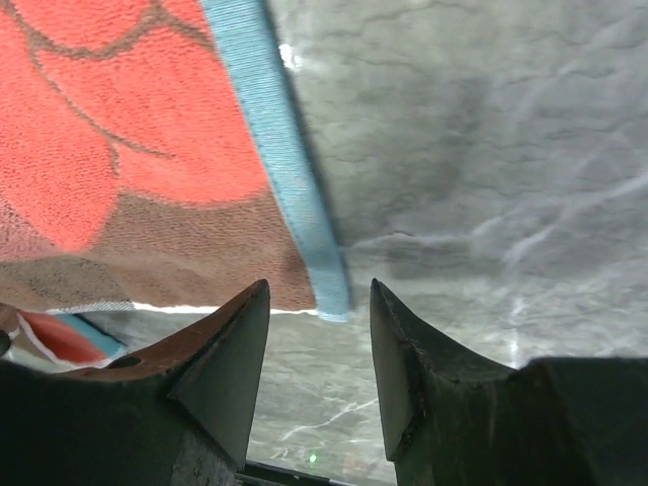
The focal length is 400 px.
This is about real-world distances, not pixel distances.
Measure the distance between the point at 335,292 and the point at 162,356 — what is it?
0.321ft

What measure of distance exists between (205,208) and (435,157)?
0.282ft

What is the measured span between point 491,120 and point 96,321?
23.4cm

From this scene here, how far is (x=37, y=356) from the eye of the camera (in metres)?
0.28

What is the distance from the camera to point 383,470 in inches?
12.77

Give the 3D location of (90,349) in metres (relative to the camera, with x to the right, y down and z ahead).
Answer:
(-0.149, 0.067, 0.243)

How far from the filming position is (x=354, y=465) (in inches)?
12.87

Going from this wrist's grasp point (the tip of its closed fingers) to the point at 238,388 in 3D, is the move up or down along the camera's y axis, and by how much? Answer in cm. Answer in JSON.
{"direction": "down", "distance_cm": 2.0}

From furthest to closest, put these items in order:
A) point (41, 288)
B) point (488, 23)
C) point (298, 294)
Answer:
point (41, 288)
point (298, 294)
point (488, 23)

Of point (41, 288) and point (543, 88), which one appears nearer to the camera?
point (543, 88)

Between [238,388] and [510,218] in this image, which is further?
[510,218]

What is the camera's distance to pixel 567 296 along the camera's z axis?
0.478 feet

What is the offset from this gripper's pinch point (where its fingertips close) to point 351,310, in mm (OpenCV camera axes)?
(14, 12, 27)

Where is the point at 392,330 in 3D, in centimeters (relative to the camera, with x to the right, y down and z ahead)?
(1.4, 2.1, 9.6)

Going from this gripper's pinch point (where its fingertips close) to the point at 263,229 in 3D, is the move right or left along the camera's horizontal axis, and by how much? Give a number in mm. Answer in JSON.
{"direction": "left", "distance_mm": 21}

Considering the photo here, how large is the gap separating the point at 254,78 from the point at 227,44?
0.01 meters

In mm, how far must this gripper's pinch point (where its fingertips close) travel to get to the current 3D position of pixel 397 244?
34

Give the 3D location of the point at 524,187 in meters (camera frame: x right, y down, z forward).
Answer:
(0.057, -0.016, 0.118)

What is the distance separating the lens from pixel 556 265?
136 millimetres

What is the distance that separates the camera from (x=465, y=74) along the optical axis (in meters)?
0.10

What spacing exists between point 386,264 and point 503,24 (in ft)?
0.29

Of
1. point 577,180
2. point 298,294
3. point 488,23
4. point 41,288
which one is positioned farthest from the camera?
point 41,288

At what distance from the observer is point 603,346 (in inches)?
6.37

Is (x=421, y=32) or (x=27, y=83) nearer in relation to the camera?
(x=421, y=32)

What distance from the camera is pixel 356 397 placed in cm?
23.7

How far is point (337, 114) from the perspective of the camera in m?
0.11
